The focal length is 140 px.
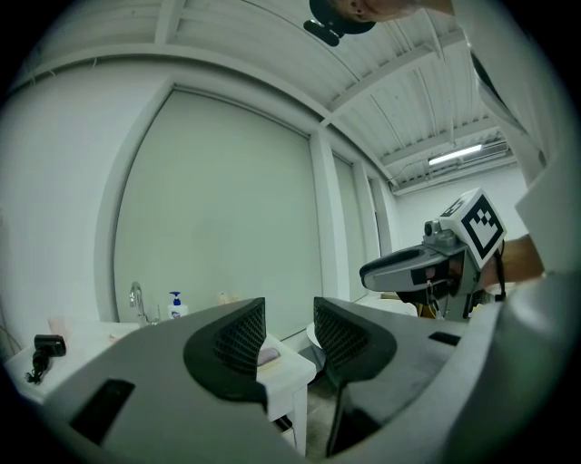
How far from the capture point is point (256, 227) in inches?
39.16

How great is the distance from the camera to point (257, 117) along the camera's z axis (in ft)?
3.827

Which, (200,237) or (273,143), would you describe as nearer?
(200,237)

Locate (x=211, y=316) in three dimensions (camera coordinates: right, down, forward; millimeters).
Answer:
(-46, 49, 65)

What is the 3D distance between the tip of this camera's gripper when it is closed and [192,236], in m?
0.854

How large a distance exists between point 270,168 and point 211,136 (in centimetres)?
56.2

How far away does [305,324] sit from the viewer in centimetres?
111.3

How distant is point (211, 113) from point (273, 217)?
108.0cm

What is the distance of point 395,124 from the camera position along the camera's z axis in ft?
5.256

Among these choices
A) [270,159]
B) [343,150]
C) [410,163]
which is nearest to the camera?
[270,159]

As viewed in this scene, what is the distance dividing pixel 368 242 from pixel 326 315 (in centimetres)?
223.2

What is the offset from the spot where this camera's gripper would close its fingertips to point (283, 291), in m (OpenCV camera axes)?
(-0.060, 0.429, 0.934)

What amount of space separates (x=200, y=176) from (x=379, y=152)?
3.198 metres

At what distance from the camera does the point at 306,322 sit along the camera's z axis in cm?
112.7

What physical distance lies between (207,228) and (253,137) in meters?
0.933

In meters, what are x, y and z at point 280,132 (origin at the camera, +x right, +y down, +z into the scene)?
(-0.102, -1.097, 1.328)

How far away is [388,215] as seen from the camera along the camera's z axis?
2.626 m

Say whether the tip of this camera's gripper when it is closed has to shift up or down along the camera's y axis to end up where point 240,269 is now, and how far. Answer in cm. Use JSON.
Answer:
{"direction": "down", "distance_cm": 20.4}

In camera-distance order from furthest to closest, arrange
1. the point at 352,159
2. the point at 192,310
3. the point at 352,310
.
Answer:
1. the point at 352,159
2. the point at 192,310
3. the point at 352,310

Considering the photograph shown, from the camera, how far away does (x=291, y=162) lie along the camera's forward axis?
1.340m

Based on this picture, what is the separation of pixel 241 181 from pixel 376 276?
3.440ft

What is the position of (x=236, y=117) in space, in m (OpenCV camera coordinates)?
(-0.502, -1.069, 1.015)

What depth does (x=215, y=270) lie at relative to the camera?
0.773 metres

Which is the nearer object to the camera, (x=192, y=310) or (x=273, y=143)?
(x=192, y=310)

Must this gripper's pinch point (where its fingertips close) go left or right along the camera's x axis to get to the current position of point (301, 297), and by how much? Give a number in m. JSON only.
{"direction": "right", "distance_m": 0.095}

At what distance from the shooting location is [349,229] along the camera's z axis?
5.784 ft

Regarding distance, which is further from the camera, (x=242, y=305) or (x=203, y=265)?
(x=203, y=265)
